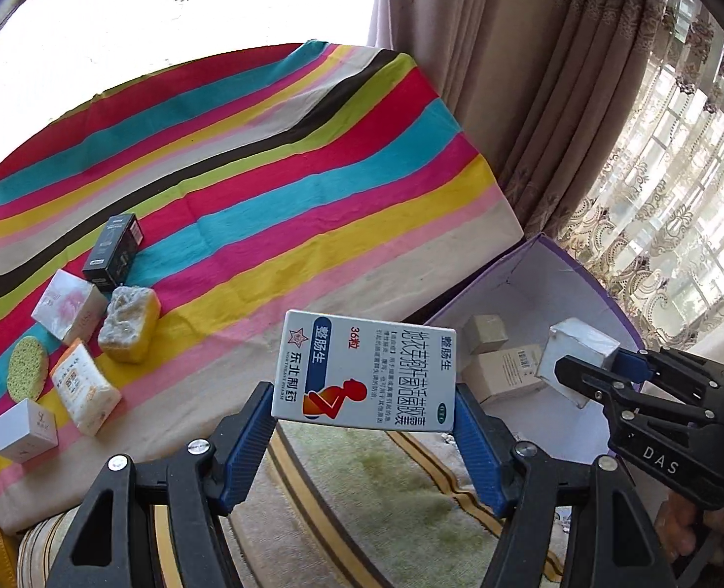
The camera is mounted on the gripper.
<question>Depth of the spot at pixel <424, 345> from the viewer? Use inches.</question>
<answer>4.3 inches.</answer>
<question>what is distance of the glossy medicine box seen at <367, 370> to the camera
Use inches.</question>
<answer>4.0 inches.</answer>
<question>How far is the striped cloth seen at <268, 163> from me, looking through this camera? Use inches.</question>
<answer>15.5 inches.</answer>
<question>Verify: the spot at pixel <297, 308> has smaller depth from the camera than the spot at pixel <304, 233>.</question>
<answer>Yes.</answer>
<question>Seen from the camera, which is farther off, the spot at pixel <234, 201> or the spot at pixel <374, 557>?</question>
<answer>The spot at pixel <234, 201>.</answer>
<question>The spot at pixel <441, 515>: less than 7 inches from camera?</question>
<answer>Yes.</answer>
